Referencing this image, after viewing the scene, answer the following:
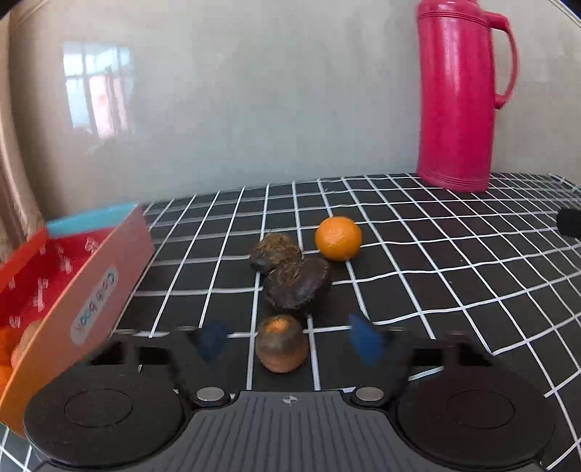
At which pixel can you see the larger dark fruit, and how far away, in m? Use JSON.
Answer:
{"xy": [298, 286], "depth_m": 0.175}

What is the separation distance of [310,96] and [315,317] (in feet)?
1.169

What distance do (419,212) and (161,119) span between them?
42.8cm

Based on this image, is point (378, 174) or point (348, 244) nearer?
point (348, 244)

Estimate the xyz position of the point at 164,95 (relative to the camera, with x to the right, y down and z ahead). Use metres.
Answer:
(-0.212, -0.259, 0.364)

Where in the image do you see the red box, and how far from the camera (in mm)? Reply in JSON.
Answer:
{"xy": [90, 290], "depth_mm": 158}

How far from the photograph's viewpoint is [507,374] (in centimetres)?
5.4

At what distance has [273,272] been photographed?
0.651 ft

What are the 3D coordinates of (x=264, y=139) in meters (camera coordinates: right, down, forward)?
(-0.043, -0.183, 0.419)

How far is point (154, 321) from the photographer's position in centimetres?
19.0

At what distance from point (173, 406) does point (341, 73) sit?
46.4 cm

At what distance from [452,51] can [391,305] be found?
371mm

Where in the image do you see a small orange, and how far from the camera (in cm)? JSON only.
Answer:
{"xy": [338, 238], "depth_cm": 22.2}

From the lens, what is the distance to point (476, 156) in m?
0.326

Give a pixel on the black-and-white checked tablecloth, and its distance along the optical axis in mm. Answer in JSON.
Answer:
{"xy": [435, 275], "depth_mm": 209}

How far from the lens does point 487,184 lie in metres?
0.358

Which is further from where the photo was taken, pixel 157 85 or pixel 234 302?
pixel 157 85

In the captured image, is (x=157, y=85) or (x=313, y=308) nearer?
(x=313, y=308)

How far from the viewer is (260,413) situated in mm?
54

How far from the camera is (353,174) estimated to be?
45.6 centimetres

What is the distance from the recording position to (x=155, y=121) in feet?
1.266
